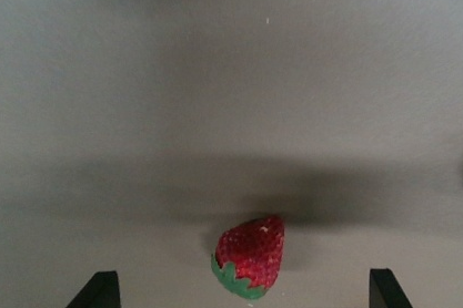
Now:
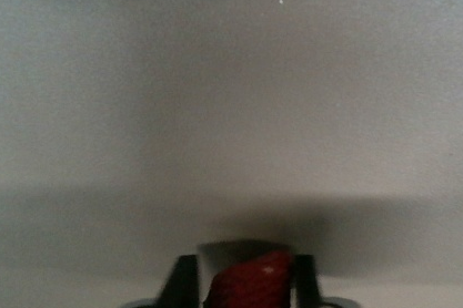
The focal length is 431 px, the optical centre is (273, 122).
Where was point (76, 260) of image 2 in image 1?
[105, 223]
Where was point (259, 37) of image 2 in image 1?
[255, 43]
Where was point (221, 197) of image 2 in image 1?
[224, 169]
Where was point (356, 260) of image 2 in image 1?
[331, 222]
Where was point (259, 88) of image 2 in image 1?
[255, 82]
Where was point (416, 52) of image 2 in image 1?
[371, 56]
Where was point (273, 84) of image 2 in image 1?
[265, 79]
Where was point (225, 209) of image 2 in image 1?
[227, 179]
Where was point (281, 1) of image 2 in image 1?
[271, 18]
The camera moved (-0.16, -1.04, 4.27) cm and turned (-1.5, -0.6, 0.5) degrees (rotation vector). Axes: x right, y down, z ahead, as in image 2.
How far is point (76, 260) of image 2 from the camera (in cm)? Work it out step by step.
In image 1: (105, 223)
Lens distortion: small
With the camera's turn undone = (105, 223) rotated by (1.5, 0.6, -0.5) degrees = (112, 212)
Parallax in y = 212 − 260 = -48 px
Pixels from centre = 212 − 122 = 90 px
Depth = (focal length × move down − pixels from centre × move ahead) / parallax = (431 × (-1.04) − 90 × 4.27) / (-48) = (-448.24 − 384.3) / (-48) = -832.54 / (-48) = 17.3 cm
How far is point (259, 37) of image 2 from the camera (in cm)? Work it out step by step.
In image 1: (255, 43)
Lens distortion: small
With the camera's turn undone = (255, 43) rotated by (1.5, 0.6, -0.5) degrees = (259, 31)
Parallax in y = 31 − 37 = -6 px, too small to triangulate
Depth by eye ≈ 12.4 cm
